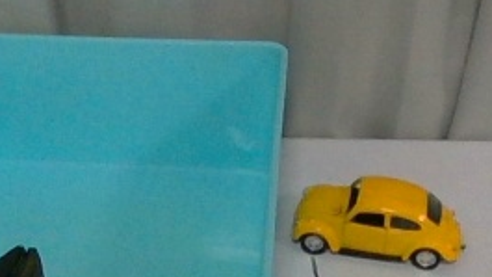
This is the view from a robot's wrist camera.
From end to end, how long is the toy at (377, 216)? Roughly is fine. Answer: 102 mm
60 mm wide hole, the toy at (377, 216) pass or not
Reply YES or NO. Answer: YES
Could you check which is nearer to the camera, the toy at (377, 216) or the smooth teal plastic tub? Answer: the toy
